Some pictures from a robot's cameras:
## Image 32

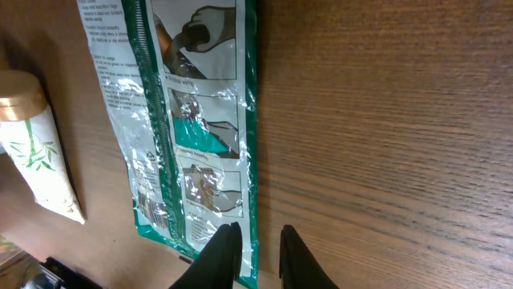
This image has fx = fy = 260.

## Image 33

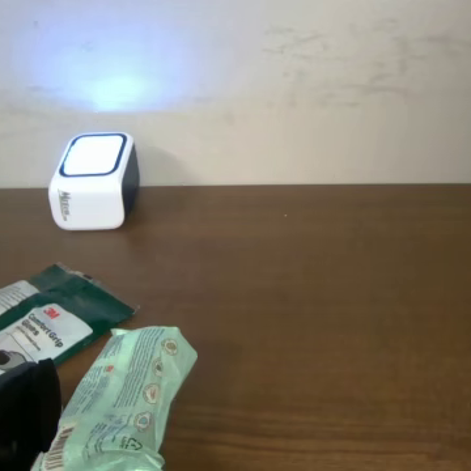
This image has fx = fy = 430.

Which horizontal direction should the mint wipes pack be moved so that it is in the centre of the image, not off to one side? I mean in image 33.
right
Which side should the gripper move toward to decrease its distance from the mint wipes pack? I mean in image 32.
left
